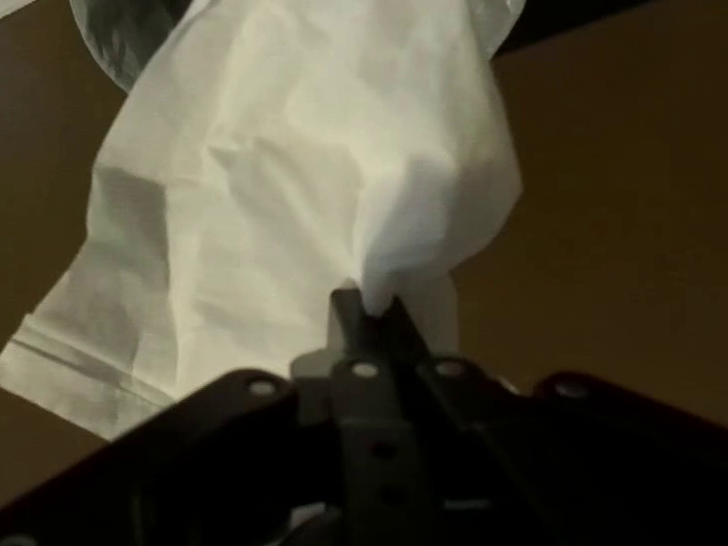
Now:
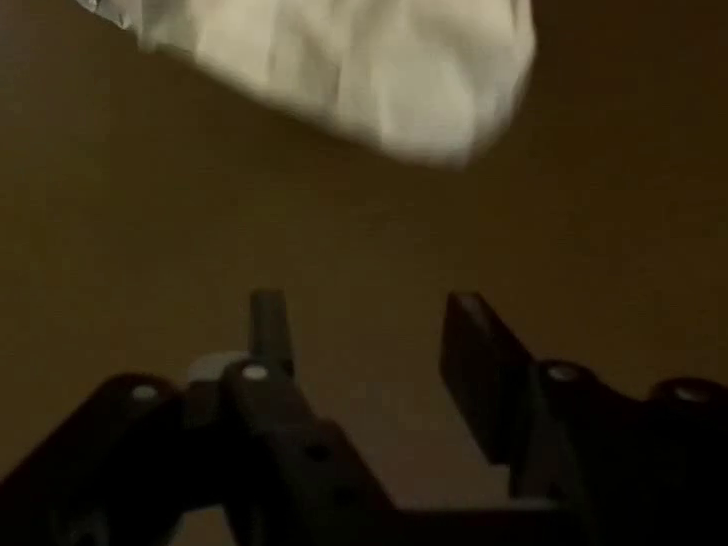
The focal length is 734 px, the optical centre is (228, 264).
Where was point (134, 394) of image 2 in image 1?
on the gripper
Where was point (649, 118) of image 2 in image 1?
[577, 171]
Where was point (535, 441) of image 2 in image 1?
on the gripper
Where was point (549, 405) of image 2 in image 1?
on the gripper
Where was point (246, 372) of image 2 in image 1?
on the gripper
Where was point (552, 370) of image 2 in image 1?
on the gripper
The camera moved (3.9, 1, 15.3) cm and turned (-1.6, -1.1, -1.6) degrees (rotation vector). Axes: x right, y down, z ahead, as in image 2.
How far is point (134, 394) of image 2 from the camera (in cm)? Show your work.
Same point in image 1: it moves with the camera, so can't triangulate
Estimated depth ~ 11.7 cm
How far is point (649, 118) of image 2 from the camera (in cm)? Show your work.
Same point in image 1: (577, 171)
Lens distortion: small
Corrected for the turn = (577, 171) rotated by (1.6, 1.1, 1.6) degrees = (599, 159)
Shift in x = 599 - 649 = -50 px
Pixels from centre = 599 - 228 = 371 px
Depth = (focal length * move right - pixels from centre * move ahead) / shift = (734 * 3.9 - 371 * 15.3) / (-50) = (2862.6 - 5676.3) / (-50) = -2813.7 / (-50) = 56.3 cm
